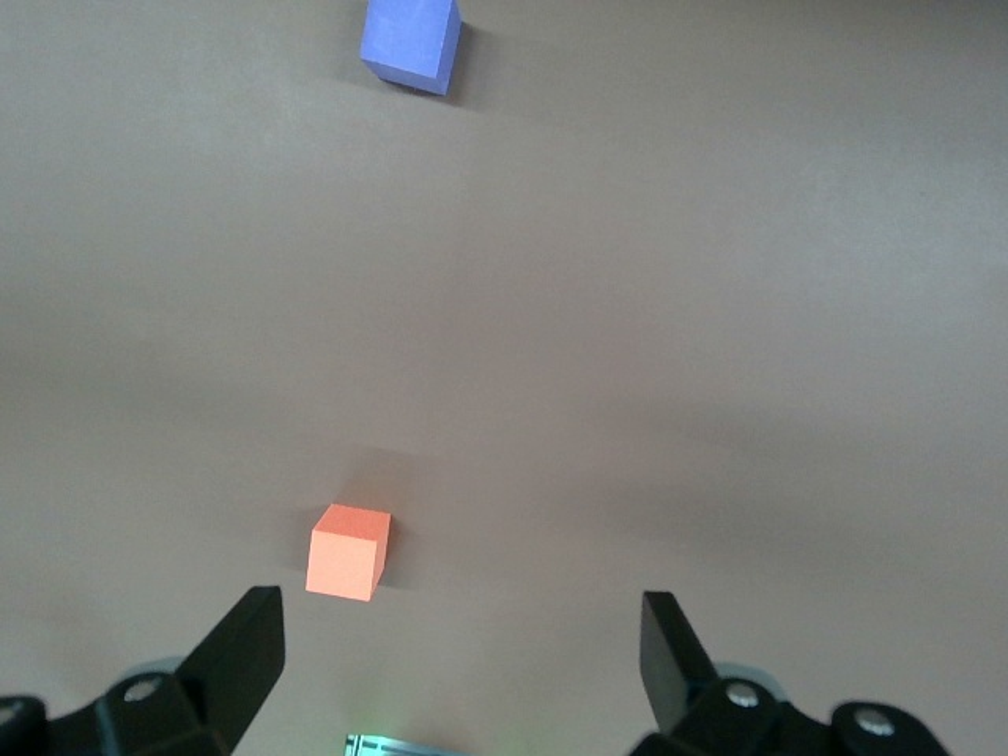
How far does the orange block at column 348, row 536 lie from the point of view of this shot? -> ~0.555 m
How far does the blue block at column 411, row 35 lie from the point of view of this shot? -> ~0.447 m
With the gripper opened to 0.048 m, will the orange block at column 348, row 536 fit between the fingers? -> no
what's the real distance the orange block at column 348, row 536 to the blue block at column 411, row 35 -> ~0.418 m
